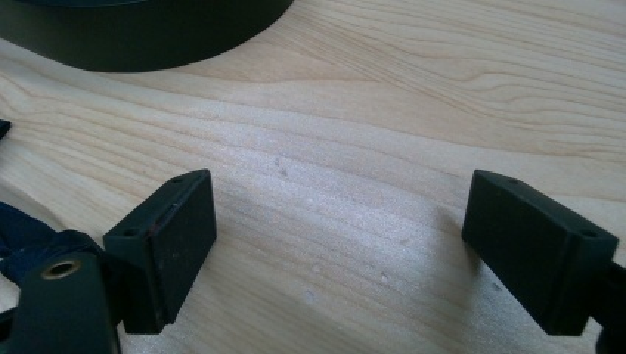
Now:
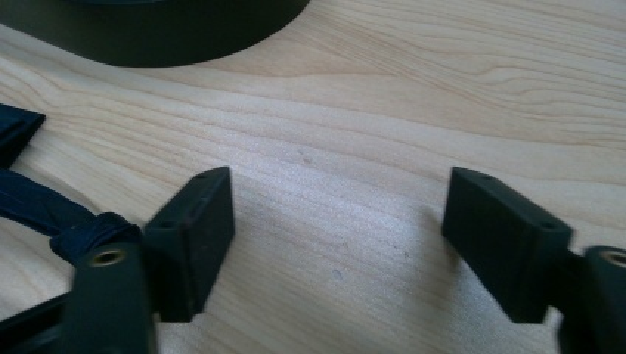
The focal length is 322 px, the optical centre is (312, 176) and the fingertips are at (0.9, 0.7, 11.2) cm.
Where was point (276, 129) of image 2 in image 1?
[253, 138]
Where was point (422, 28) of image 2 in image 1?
[409, 31]
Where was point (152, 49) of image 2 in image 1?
[124, 53]
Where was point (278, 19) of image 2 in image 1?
[260, 21]
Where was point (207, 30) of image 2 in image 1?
[181, 33]
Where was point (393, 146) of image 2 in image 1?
[374, 157]
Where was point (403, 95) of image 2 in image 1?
[387, 102]
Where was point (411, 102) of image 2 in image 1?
[394, 110]
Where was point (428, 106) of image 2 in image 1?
[413, 115]
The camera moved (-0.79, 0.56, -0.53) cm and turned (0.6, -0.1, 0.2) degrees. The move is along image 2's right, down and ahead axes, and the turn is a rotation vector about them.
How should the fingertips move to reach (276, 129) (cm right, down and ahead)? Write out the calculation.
Match in image 1: (253, 138)
Lens distortion: small
Without the rotation = (253, 138) rotated by (-0.6, 0.1, -0.2) degrees = (254, 142)
Disparity in x = 254 - 276 = -22 px
Pixels from centre = 254 - 312 = -58 px
Depth = (focal length · move right - pixels from centre · move ahead) / disparity = (322 · (-0.79) - (-58) · (-0.53)) / (-22) = (-254.38 - 30.74) / (-22) = -285.12 / (-22) = 13.0 cm
Right of the camera = (x - centre x) · depth / focal length = (276 - 312) · 13.0 / 322 = -1.5 cm
Down from the camera = (y - centre y) · depth / focal length = (129 - 176) · 13.0 / 322 = -1.9 cm
From the fingertips = (right, down, depth) - fingertips = (-1.5, -1.9, 13.0) - (0.9, 0.7, 11.2) = (-2.4, -2.6, 1.8) cm
Between the fingers? no
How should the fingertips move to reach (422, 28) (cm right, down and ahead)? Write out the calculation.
Match in image 1: (409, 31)
Lens distortion: small
Without the rotation = (409, 31) rotated by (-0.6, 0.1, -0.2) degrees = (409, 35)
Disparity in x = 409 - 422 = -13 px
Pixels from centre = 409 - 312 = 97 px
Depth = (focal length · move right - pixels from centre · move ahead) / disparity = (322 · (-0.79) - 97 · (-0.53)) / (-13) = (-254.38 - (-51.41)) / (-13) = -202.97 / (-13) = 15.6 cm
Right of the camera = (x - centre x) · depth / focal length = (422 - 312) · 15.6 / 322 = 5.3 cm
Down from the camera = (y - centre y) · depth / focal length = (28 - 176) · 15.6 / 322 = -7.2 cm
From the fingertips = (right, down, depth) - fingertips = (5.3, -7.2, 15.6) - (0.9, 0.7, 11.2) = (4.4, -7.9, 4.4) cm
Between the fingers? no
